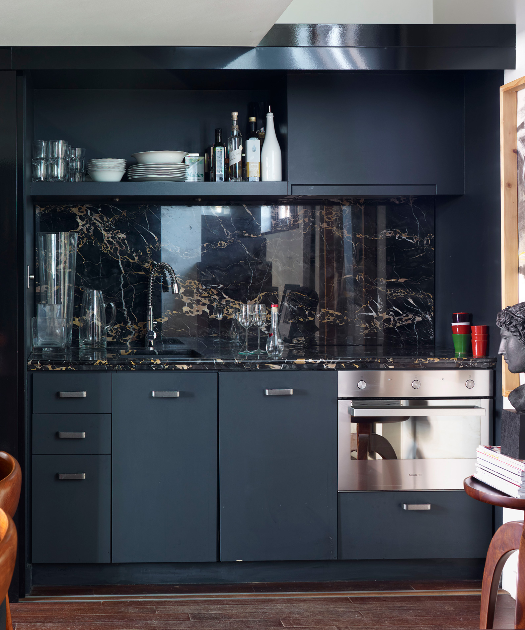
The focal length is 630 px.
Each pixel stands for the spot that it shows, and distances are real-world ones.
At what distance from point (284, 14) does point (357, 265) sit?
1481mm

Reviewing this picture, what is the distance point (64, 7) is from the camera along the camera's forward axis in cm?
226

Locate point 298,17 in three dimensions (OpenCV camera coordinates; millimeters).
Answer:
(201, -1661, 3441)

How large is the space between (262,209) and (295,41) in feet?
2.92

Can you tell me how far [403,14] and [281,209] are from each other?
1.35 metres

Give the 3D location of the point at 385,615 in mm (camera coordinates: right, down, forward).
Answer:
(483, 1182, 2537)

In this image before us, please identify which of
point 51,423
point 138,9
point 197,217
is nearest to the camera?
point 138,9

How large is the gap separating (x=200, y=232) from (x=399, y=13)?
170 cm

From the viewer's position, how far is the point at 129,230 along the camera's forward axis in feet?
10.7

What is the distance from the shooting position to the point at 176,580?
2.78m

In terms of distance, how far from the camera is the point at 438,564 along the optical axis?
2.88 metres

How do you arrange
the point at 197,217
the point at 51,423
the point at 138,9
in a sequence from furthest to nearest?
the point at 197,217 → the point at 51,423 → the point at 138,9

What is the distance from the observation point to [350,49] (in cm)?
278

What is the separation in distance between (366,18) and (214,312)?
1862 millimetres

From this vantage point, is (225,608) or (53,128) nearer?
(225,608)

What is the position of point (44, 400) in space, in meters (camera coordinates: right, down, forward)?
(-0.94, 0.37, 2.72)

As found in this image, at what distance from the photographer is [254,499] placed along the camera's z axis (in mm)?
2743

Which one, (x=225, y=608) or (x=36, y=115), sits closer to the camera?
(x=225, y=608)

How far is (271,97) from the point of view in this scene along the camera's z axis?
3.25 m

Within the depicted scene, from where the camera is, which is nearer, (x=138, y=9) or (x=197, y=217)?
(x=138, y=9)

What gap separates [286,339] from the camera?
3.37 meters

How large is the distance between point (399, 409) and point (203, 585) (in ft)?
3.77

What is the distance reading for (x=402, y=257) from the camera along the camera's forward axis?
3408 mm
